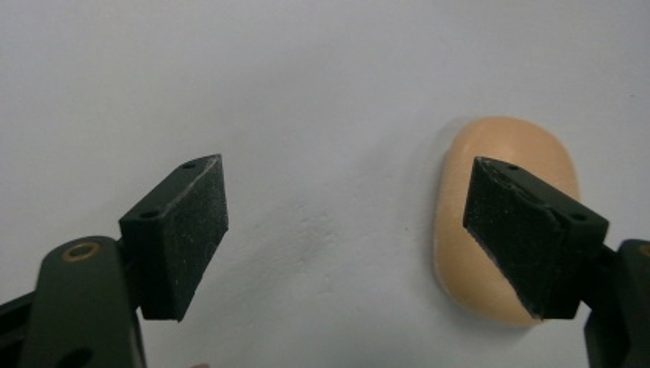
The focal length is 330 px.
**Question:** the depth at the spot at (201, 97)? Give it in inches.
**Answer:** Around 6.8 inches.

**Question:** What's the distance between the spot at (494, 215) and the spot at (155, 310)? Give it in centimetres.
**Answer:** Around 8.8 centimetres.

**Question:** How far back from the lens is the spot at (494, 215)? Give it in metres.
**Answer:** Around 0.090 metres.

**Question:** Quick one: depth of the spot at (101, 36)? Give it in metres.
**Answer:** Around 0.184 metres.

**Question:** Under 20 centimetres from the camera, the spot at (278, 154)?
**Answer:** Yep.

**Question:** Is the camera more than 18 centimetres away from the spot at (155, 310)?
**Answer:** Nope.

